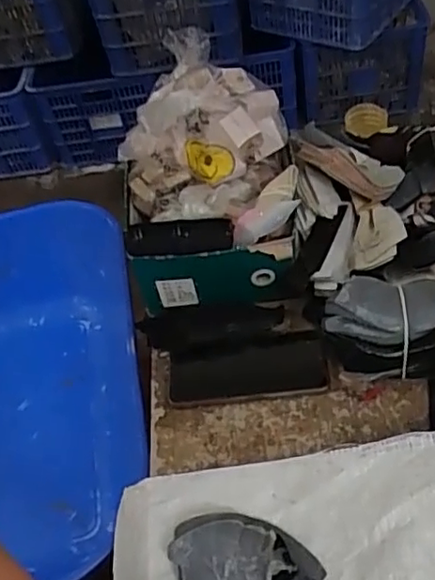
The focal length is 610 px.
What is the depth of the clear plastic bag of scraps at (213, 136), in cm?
73.2
